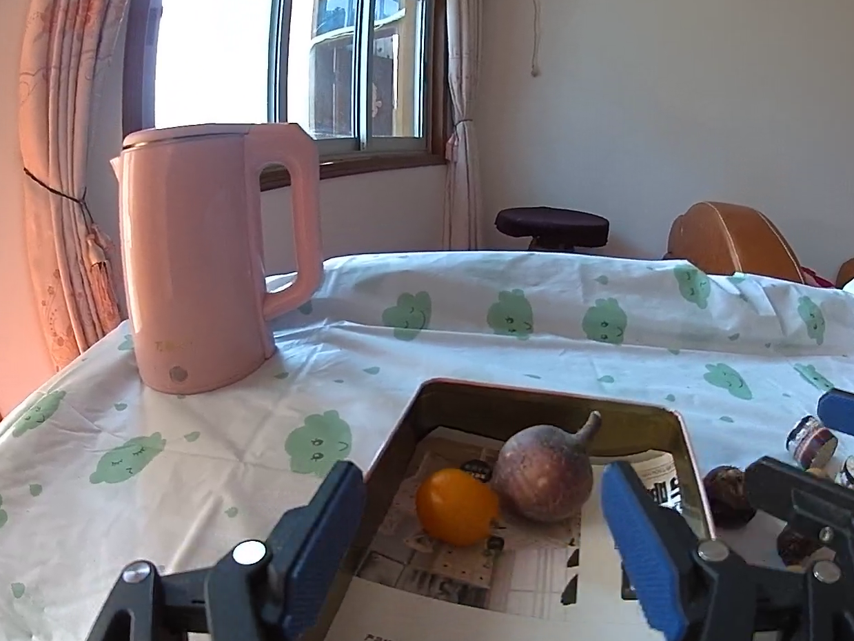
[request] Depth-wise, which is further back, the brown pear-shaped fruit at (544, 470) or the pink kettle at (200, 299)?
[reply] The pink kettle
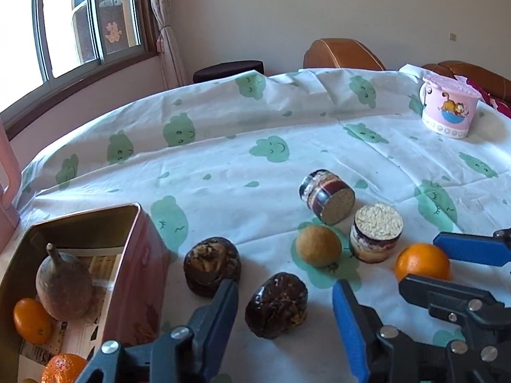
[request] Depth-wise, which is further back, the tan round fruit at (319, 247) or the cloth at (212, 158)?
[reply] The cloth
